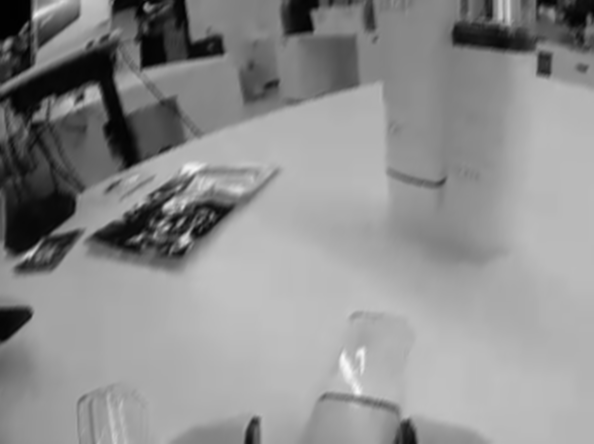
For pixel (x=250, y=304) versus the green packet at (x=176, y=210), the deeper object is the green packet at (x=176, y=210).
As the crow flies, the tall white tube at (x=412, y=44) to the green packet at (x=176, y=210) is 22.4 centimeters.
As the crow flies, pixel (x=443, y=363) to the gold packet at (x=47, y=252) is 34.3 centimeters.
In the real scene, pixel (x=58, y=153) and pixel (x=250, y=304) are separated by 167.9 centimeters, point to point.
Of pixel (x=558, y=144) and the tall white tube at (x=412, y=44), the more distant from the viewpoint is pixel (x=558, y=144).
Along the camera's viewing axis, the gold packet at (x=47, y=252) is 29.4 centimeters out.
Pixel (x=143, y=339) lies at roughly 18.3 centimeters from the camera.
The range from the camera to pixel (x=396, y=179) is 23.0 centimeters.
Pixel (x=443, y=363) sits 14.0 centimeters from the camera.
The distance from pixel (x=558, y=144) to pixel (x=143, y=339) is 45.1 centimeters.
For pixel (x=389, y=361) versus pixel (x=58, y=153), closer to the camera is pixel (x=389, y=361).
